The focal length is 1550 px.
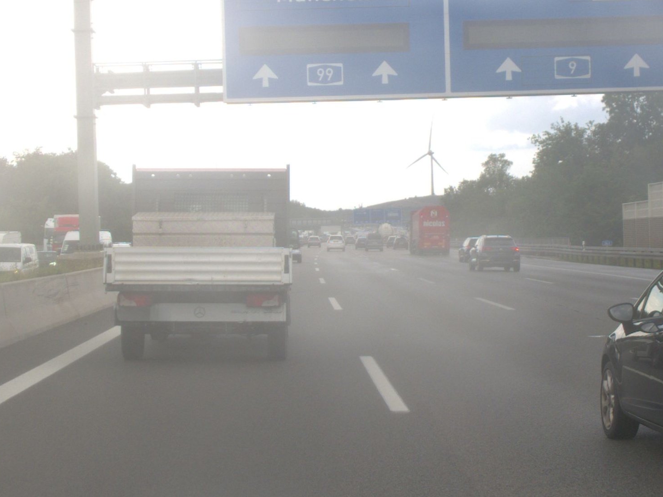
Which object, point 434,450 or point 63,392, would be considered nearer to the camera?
point 434,450

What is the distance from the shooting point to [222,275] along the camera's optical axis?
15496 millimetres

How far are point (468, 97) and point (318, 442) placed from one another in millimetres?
34539

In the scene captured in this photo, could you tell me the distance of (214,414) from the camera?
1314 centimetres

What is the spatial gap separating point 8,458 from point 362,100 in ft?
117

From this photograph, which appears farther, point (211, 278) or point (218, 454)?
point (211, 278)

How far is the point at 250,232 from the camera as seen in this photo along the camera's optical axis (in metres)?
17.5

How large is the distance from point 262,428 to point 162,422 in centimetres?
86

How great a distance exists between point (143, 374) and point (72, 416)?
2878 millimetres

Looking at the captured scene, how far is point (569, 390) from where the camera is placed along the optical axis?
15404mm

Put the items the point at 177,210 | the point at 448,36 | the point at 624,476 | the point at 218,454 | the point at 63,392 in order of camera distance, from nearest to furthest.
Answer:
the point at 624,476 < the point at 218,454 < the point at 63,392 < the point at 177,210 < the point at 448,36

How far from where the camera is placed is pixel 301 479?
382 inches

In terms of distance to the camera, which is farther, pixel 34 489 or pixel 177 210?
pixel 177 210

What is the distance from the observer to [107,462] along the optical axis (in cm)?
1032

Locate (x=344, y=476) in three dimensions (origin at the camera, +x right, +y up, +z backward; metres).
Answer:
(0.08, -1.44, -9.77)

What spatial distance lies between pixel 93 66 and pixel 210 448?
1464 inches

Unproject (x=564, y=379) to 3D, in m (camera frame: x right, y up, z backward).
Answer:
(2.50, -1.40, -16.66)

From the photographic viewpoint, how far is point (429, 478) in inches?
387

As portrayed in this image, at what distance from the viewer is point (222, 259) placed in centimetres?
1547

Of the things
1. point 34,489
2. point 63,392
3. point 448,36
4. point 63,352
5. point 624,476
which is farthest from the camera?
point 448,36

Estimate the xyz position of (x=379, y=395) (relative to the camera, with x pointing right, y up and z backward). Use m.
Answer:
(0.47, -1.41, -14.96)

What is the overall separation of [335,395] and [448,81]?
31318mm

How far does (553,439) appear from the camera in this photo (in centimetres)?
1176
